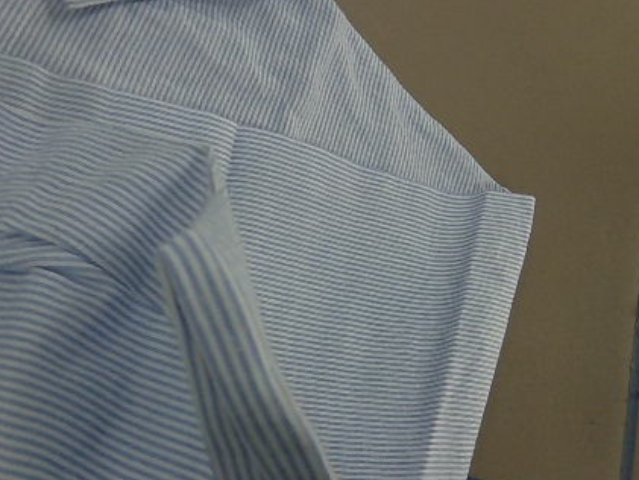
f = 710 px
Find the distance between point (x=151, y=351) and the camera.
Maybe 25 centimetres.
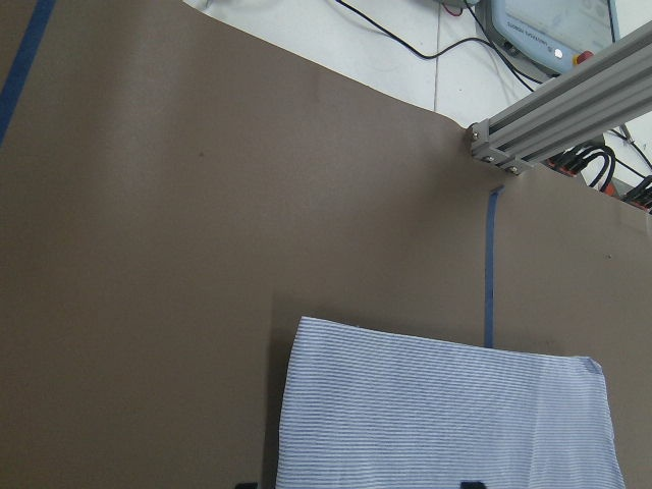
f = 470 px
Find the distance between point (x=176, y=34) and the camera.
Maybe 35 centimetres.
